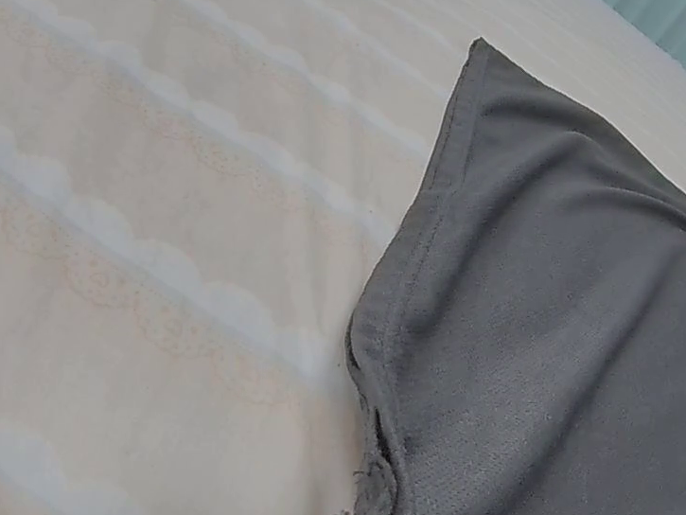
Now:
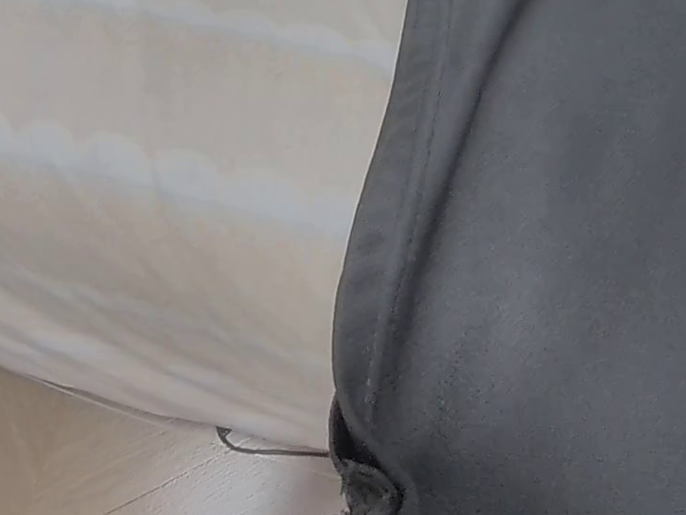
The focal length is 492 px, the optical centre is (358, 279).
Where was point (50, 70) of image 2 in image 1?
out of view
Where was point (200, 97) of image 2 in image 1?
[70, 350]
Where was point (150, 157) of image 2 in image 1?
out of view
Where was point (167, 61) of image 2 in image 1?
[53, 282]
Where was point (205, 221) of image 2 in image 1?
[33, 512]
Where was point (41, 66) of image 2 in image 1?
out of view
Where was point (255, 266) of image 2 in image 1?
out of view
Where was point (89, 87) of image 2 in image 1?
out of view
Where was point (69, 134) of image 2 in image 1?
out of view
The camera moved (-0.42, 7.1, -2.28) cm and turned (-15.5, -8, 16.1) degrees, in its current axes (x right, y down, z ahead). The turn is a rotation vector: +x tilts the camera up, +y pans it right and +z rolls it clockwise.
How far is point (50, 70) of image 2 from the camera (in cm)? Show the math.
Match in image 1: out of view, so can't triangulate
Depth by eye ≈ 16.6 cm
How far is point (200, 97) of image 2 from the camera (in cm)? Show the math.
Match in image 1: (70, 350)
Lens distortion: too large to triangulate
Depth by eye ≈ 17.1 cm
